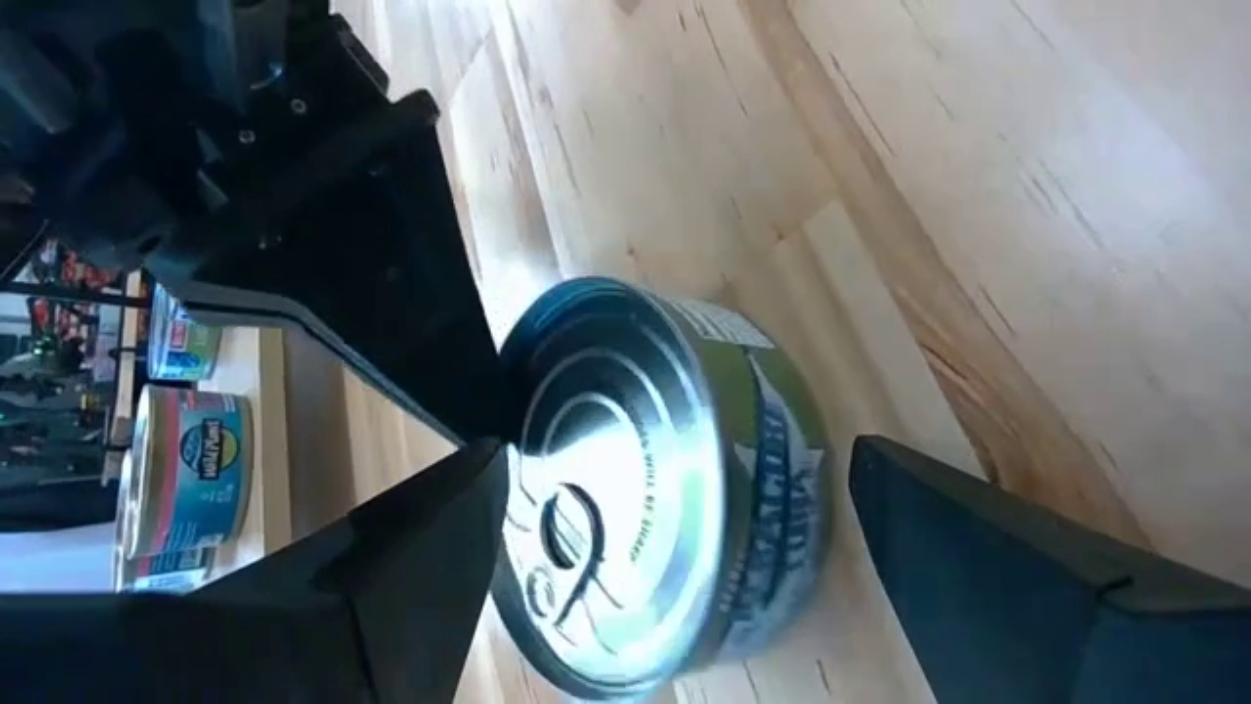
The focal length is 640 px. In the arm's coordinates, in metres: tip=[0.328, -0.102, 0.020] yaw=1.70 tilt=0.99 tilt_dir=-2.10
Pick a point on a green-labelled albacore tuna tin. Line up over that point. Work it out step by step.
Green-labelled albacore tuna tin: pixel (667, 527)
Spot straight below the gripper: (688, 467)
Gap right in the picture ≈ -0.003 m
Gap up in the picture ≈ -0.010 m
Picture right, in the arm's axes = (cos(yaw), sin(yaw)) = (cos(1.70), sin(1.70)) = (-0.129, 0.992)
Picture up, in the arm's axes = (-sin(yaw), cos(yaw)) = (-0.992, -0.129)
Move = gap right × picture right + gap up × picture up = -0.003 × (-0.129, 0.992) + (-0.010) × (-0.992, -0.129) = (0.010, -0.002) m
Target = tip + move = (0.328, -0.102) + (0.010, -0.002) = (0.338, -0.104) m
Length of the move = √(0.010² + (-0.002)²) = 0.010 m
Lined up already (within 0.02 m)? 0.010 < 0.02, so yes
